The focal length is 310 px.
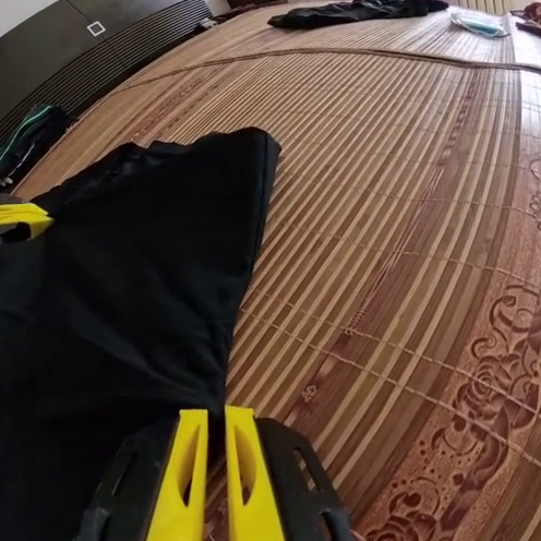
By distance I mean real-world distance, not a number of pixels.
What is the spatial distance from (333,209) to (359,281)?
0.101 m

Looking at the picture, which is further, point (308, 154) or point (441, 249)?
point (308, 154)

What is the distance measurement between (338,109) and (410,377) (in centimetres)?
44.4

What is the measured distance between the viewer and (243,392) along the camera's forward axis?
0.790 ft

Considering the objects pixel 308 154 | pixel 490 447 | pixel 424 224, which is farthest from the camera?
pixel 308 154

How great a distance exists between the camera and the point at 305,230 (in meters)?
0.333

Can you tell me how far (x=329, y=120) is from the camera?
471mm

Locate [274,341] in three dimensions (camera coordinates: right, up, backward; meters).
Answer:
(0.004, -0.061, -0.261)

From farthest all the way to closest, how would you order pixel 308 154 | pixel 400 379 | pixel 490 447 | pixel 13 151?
pixel 13 151 → pixel 308 154 → pixel 400 379 → pixel 490 447

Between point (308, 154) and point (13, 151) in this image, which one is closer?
point (308, 154)

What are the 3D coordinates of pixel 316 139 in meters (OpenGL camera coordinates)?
(0.070, 0.193, -0.445)

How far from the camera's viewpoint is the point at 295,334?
0.260 m

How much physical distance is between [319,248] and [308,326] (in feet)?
0.288

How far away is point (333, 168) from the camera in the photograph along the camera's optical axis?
0.389 metres

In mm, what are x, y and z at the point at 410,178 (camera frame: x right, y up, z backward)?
(158, 112, -339)

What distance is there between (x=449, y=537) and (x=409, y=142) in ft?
1.366

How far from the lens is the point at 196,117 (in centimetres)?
66.0

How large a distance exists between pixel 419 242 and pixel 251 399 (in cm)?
20.7

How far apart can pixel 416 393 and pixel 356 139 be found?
34.7 centimetres

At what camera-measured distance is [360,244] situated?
29.9 centimetres

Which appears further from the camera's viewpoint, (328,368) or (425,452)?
(328,368)

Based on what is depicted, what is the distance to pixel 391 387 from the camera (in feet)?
0.652

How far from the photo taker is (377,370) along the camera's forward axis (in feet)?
0.696
